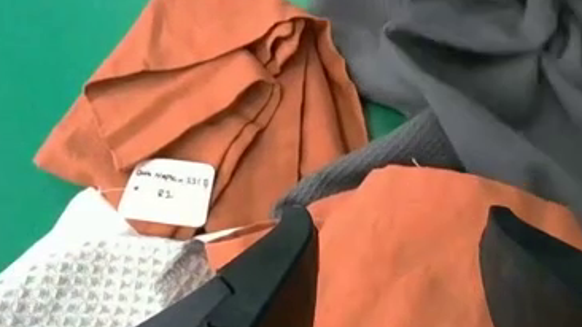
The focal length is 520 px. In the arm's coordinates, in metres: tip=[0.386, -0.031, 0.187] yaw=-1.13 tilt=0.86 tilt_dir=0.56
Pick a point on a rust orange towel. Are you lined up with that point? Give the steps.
Rust orange towel: pixel (425, 251)
Going straight down, the gripper lands at: (413, 314)
Offset right in the picture ≈ 0.006 m
Offset up in the picture ≈ 0.020 m
Picture right, in the arm's axes = (cos(yaw), sin(yaw)) = (cos(-1.13), sin(-1.13)) = (0.427, -0.904)
Picture up, in the arm's axes = (-sin(yaw), cos(yaw)) = (0.904, 0.427)
Move = offset right · picture right + offset up · picture up = 0.006 · (0.427, -0.904) + 0.020 · (0.904, 0.427) = (0.021, 0.003) m
Target = tip + move = (0.386, -0.031) + (0.021, 0.003) = (0.407, -0.028) m
Distance to move = √(0.021² + 0.003²) = 0.021 m
Lined up (within 0.02 m)? 0.021 ≥ 0.02, so no
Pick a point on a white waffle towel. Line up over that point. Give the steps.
White waffle towel: pixel (75, 284)
Going straight down, the gripper lands at: (413, 314)
Offset right in the picture ≈ -0.172 m
Offset up in the picture ≈ 0.028 m
Picture right, in the arm's axes = (cos(yaw), sin(yaw)) = (cos(-1.13), sin(-1.13)) = (0.427, -0.904)
Picture up, in the arm's axes = (-sin(yaw), cos(yaw)) = (0.904, 0.427)
Move = offset right · picture right + offset up · picture up = -0.172 · (0.427, -0.904) + 0.028 · (0.904, 0.427) = (-0.048, 0.167) m
Target = tip + move = (0.386, -0.031) + (-0.048, 0.167) = (0.338, 0.136) m
Distance to move = √((-0.048)² + 0.167²) = 0.174 m
Already lined up (within 0.02 m)? 0.174 ≥ 0.02, so no
